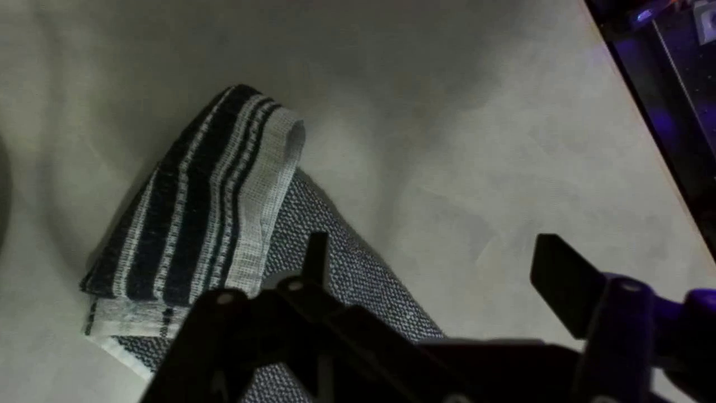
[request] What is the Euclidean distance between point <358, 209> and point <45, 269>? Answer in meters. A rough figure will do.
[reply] 0.19 meters
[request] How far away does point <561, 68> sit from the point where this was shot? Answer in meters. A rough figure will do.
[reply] 0.36 meters
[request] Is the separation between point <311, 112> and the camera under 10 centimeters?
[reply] nope
